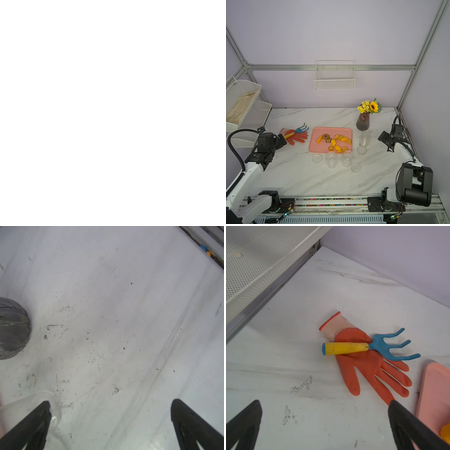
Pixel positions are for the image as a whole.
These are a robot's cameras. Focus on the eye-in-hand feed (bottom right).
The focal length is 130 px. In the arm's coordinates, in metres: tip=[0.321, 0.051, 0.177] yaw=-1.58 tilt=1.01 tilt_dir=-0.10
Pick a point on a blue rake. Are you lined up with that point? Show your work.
Blue rake: at (346, 348)
Where the gripper would land, going straight down: (314, 412)
Offset right in the image ~ 0.060 m
Offset up in the image ~ 0.110 m
Image right, in the arm's axes = (cos(yaw), sin(yaw)) = (cos(-1.58), sin(-1.58)) = (-0.009, -1.000)
Image up, in the arm's axes = (-sin(yaw), cos(yaw)) = (1.000, -0.009)
Move = offset right * image right + offset up * image up = 0.060 * (-0.009, -1.000) + 0.110 * (1.000, -0.009) = (0.109, -0.061) m
Goal = tip + move = (0.321, 0.051) + (0.109, -0.061) = (0.430, -0.010) m
Length of the move = sqrt(0.109**2 + (-0.061)**2) = 0.125 m
Lined up (within 0.02 m)? 0.125 >= 0.02, so no
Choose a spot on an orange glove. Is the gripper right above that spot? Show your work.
Orange glove: at (367, 366)
Where the gripper would land, going straight down: (314, 412)
Offset right in the image ~ 0.106 m
Offset up in the image ~ 0.080 m
Image right, in the arm's axes = (cos(yaw), sin(yaw)) = (cos(-1.58), sin(-1.58)) = (-0.009, -1.000)
Image up, in the arm's axes = (-sin(yaw), cos(yaw)) = (1.000, -0.009)
Move = offset right * image right + offset up * image up = 0.106 * (-0.009, -1.000) + 0.080 * (1.000, -0.009) = (0.079, -0.107) m
Goal = tip + move = (0.321, 0.051) + (0.079, -0.107) = (0.400, -0.056) m
Length of the move = sqrt(0.079**2 + (-0.107)**2) = 0.133 m
Lined up (within 0.02 m)? 0.133 >= 0.02, so no
